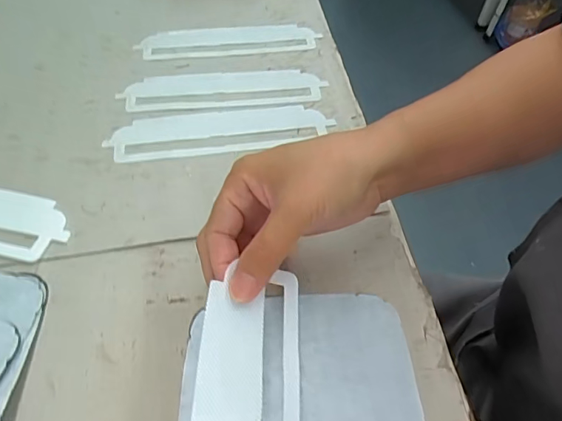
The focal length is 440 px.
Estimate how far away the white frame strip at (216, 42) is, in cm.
46.9
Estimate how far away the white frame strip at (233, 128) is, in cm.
38.0
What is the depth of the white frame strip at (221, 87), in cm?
42.1
